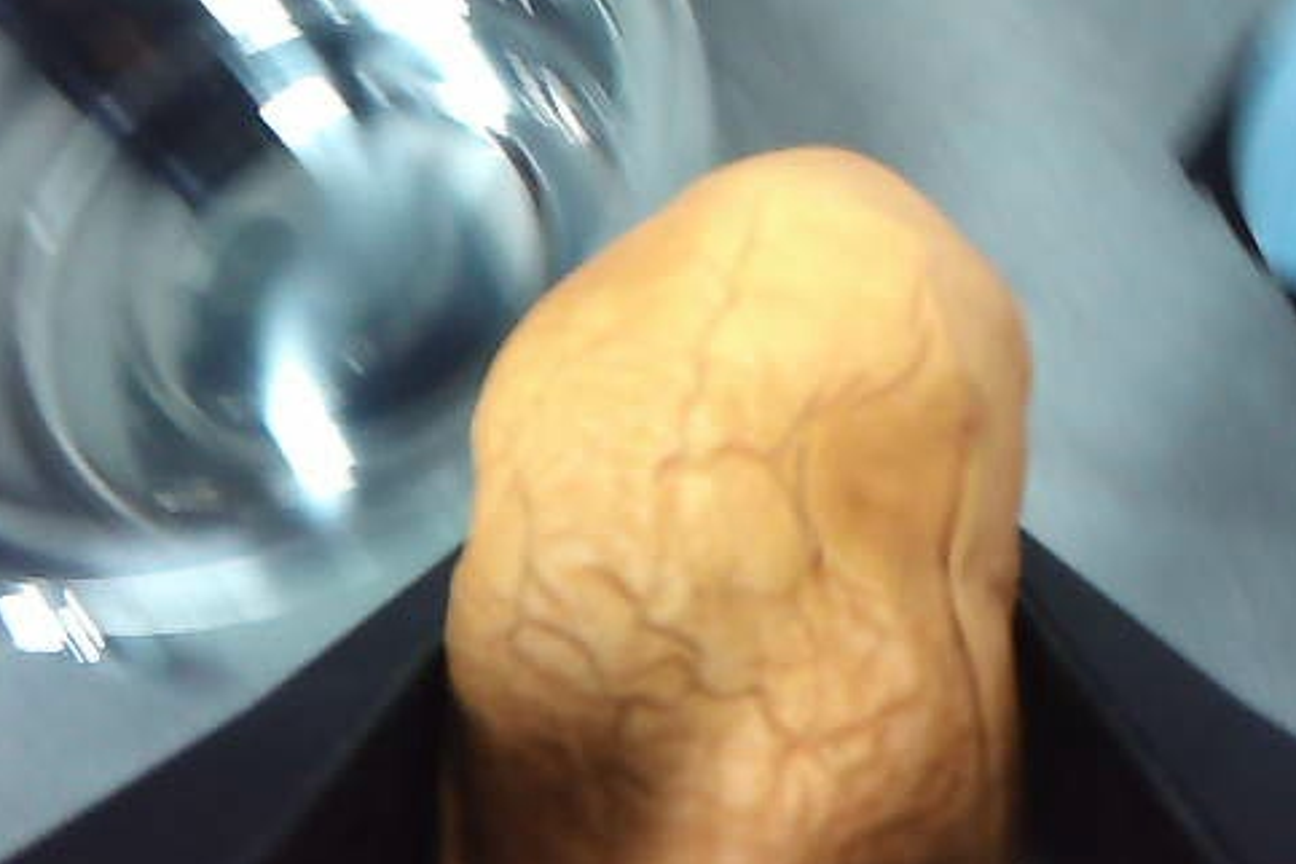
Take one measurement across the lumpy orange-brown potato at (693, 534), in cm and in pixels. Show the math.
Real span ≈ 4.4 cm
Opposite edges: (469, 529), (1017, 543)
Apparent span = √((1017 - 469)² + (543 - 529)²) = 548 px
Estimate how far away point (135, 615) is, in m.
0.27
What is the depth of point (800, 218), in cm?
9.9
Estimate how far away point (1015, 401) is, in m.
0.10
